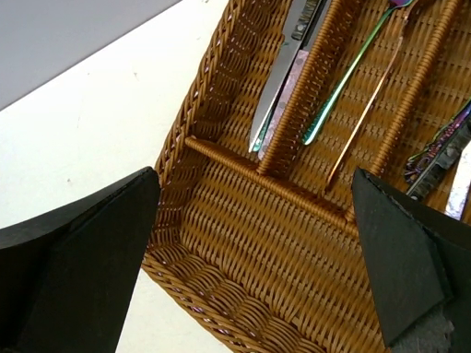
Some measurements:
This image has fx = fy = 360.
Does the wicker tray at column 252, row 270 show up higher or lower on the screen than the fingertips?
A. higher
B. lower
B.
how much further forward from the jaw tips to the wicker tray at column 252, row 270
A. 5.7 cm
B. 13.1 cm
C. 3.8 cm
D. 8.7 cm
C.
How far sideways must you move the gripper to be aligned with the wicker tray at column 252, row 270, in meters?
Left by 0.012 m
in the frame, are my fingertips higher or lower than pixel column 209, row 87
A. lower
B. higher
A.
